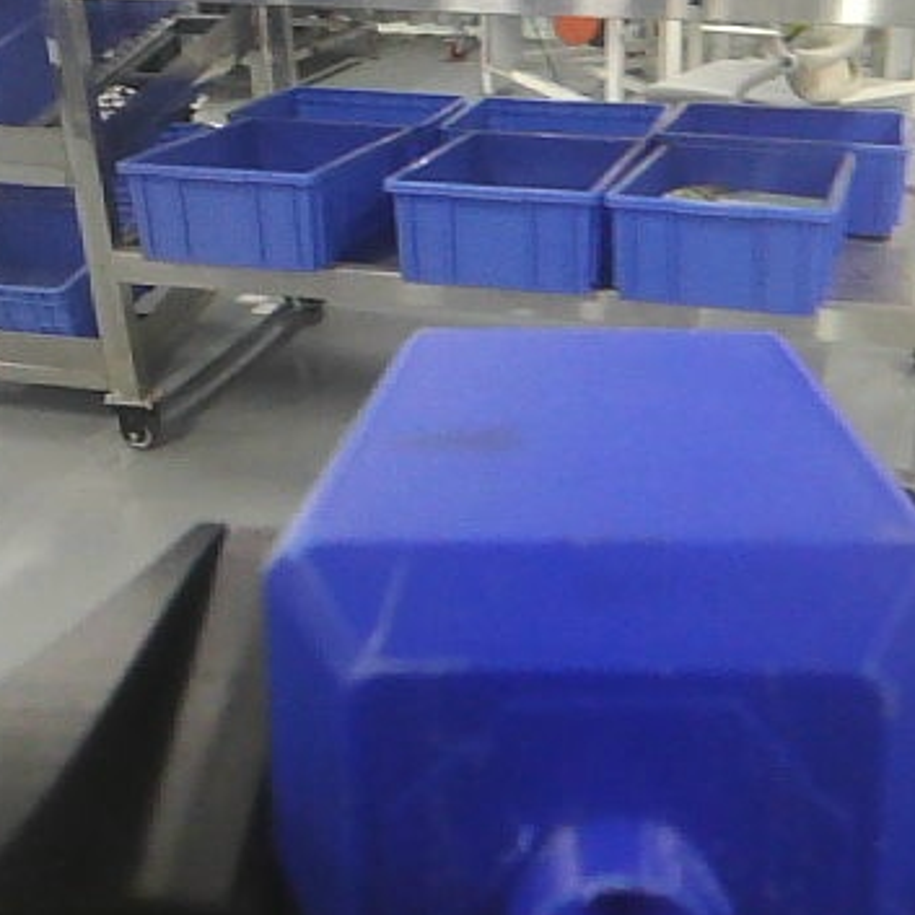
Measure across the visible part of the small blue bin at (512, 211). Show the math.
Physical size ≈ 32.0 cm
Edges: (396, 205), (603, 216)
Size in the image = √((603 - 396)² + (216 - 205)²) = 207 px
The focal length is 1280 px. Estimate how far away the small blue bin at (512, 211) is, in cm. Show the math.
Depth = focal length × physical size / size in the image = 1280 × 32.0 / 207 = 197.9 cm
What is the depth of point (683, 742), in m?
0.08
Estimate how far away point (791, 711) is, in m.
0.08
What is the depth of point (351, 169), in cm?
207.0
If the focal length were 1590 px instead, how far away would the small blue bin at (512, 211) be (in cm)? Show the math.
Depth = focal length × physical size / size in the image = 1590 × 32.0 / 207 = 245.8 cm
